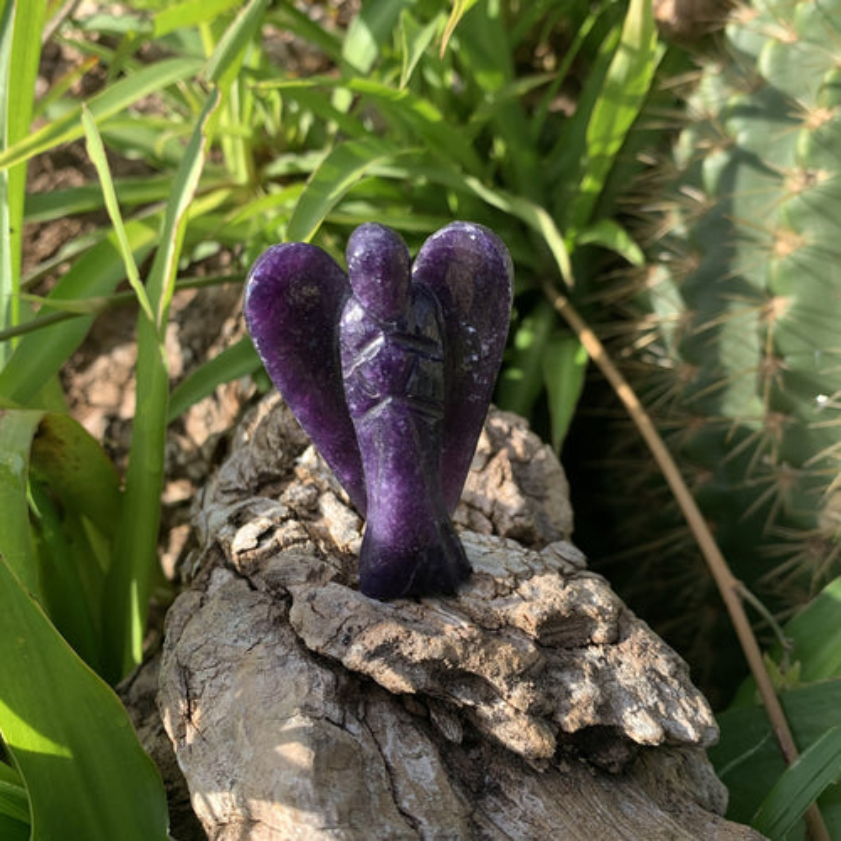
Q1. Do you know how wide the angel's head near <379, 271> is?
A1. 0.5 inches

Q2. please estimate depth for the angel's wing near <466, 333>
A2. 12.6 inches

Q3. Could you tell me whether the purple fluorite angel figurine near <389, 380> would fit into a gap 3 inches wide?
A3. yes

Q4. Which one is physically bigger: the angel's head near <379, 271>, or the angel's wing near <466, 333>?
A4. the angel's wing

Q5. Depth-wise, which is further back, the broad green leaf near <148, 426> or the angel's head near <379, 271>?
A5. the broad green leaf

